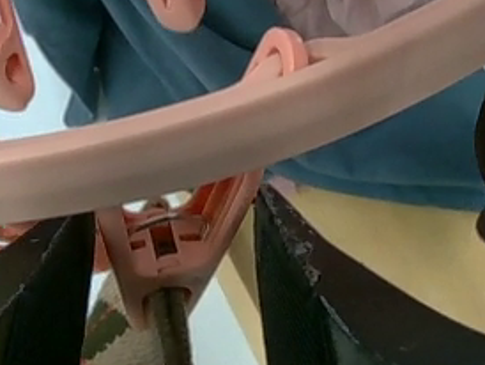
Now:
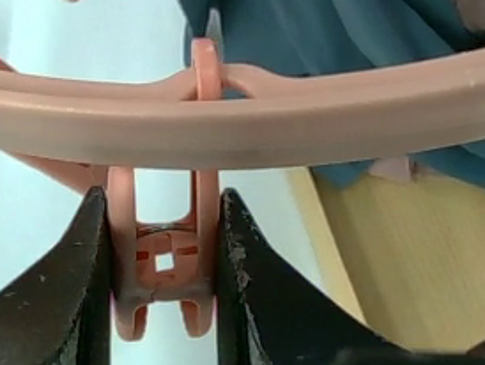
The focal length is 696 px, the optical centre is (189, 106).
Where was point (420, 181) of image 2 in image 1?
[302, 193]
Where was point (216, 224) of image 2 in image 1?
on the gripper
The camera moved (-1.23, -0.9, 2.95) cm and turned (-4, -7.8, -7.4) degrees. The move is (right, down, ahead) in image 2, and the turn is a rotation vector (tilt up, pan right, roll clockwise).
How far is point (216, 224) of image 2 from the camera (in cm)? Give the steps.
Match in image 1: it moves with the camera, so can't triangulate
Depth ≈ 12.2 cm
